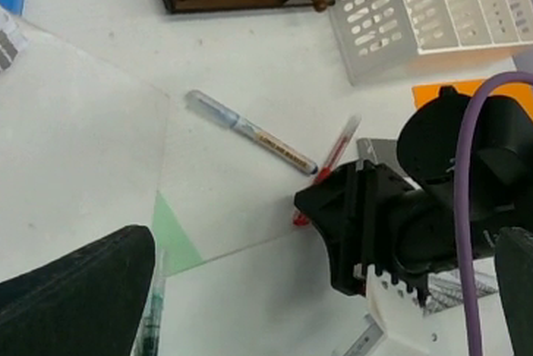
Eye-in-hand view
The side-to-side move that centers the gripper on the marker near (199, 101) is 106 mm to the left.
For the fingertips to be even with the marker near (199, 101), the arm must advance 239 mm.
